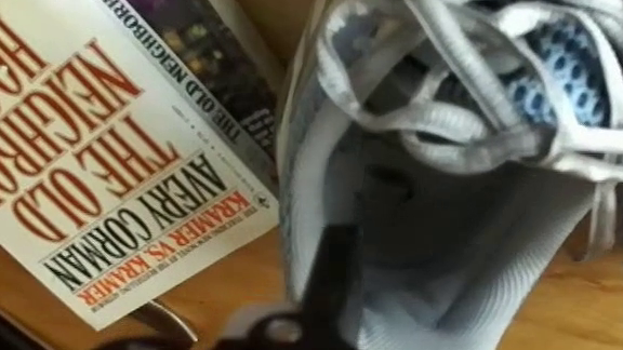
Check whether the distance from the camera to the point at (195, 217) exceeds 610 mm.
Nope.
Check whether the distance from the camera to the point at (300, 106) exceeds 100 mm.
Yep.
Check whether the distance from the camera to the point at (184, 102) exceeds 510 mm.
Nope.
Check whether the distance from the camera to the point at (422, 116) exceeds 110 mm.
Yep.
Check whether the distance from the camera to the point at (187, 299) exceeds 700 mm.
Nope.
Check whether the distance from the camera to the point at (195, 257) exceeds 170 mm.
Yep.
